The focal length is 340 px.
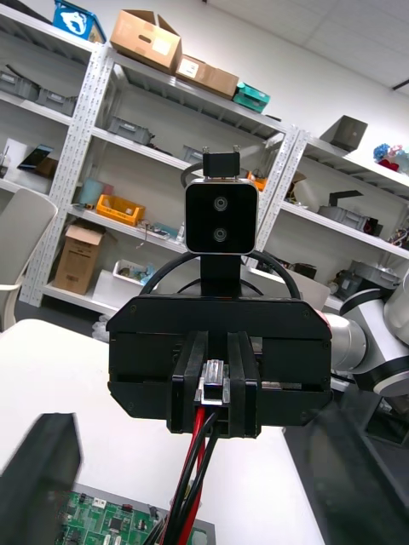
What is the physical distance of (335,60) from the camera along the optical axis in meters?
2.656

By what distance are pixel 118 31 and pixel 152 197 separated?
44.10 inches

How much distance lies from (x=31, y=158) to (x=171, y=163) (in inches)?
39.70

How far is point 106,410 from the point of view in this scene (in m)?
0.666

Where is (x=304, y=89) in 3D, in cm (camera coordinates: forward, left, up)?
(267.1, -83.0, 146.5)

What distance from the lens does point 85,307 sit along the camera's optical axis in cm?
259.9

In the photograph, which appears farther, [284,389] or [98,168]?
[98,168]

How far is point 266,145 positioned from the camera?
270.5 cm

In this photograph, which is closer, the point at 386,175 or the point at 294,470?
the point at 294,470

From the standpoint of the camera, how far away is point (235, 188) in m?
0.189

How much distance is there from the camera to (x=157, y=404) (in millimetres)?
185

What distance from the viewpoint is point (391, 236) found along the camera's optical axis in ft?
9.587

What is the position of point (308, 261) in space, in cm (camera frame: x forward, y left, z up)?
(296.3, -95.0, 9.1)

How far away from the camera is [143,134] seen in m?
2.265

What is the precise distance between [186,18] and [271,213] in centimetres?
163.6

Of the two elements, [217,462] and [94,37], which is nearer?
[217,462]

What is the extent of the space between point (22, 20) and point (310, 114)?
2127 mm

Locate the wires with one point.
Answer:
(196, 450)
